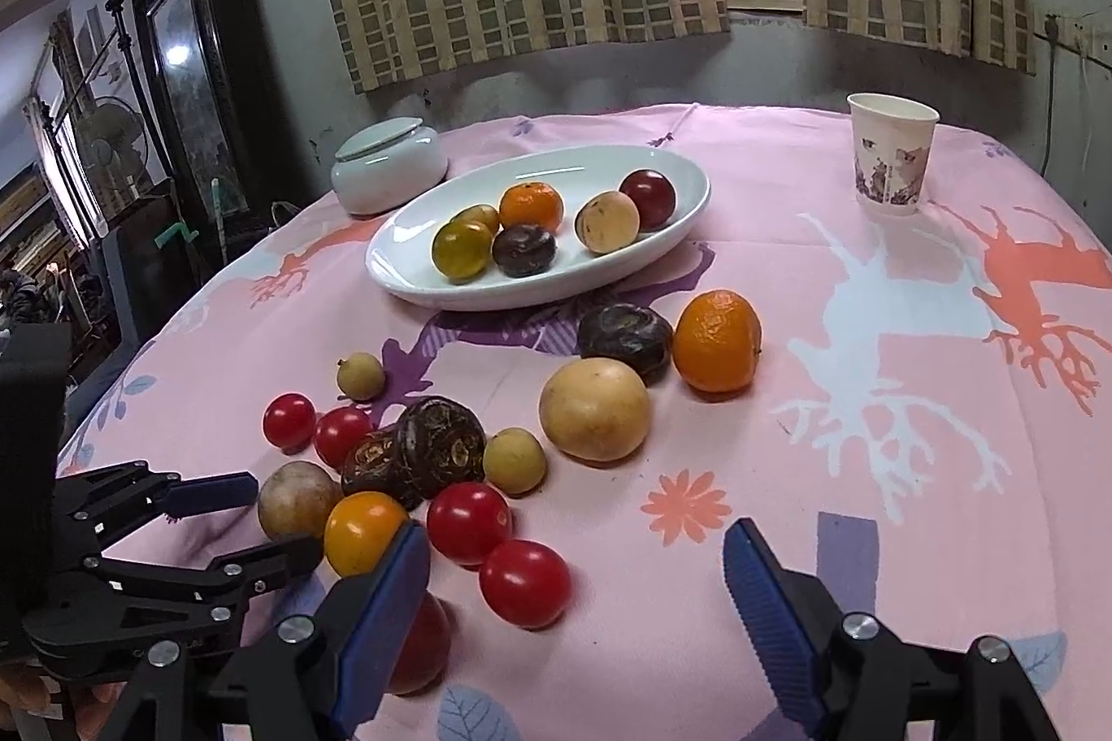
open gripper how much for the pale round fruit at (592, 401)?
4.5 cm

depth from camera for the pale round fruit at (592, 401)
19.3 cm

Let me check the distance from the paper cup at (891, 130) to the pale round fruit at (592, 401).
28.6 cm

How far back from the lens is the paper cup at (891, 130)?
25.7 cm

